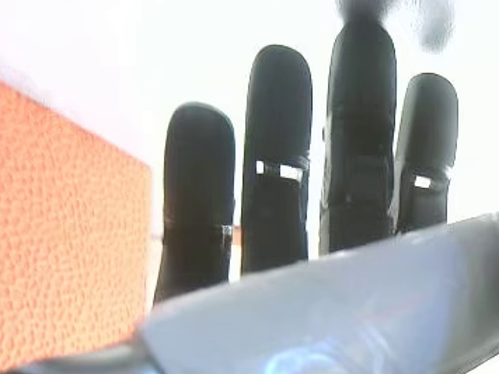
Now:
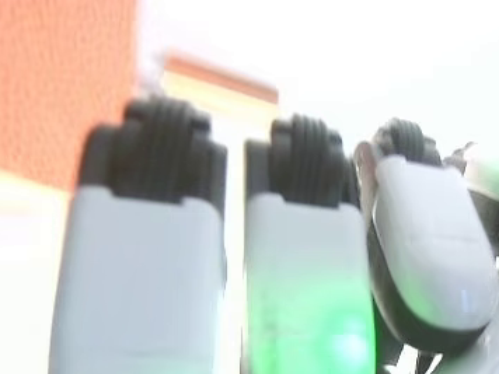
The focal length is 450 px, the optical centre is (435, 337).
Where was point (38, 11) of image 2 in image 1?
[76, 232]
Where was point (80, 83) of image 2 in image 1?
[108, 275]
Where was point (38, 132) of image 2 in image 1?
[77, 324]
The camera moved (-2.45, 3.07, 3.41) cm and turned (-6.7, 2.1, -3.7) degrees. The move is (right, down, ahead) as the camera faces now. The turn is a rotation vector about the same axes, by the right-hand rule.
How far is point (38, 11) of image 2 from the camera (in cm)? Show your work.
In image 1: (76, 232)
Lens distortion: too large to triangulate
Depth ≈ 13.0 cm
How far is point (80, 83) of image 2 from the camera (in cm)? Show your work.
In image 1: (108, 275)
Lens distortion: too large to triangulate
Depth ≈ 14.8 cm
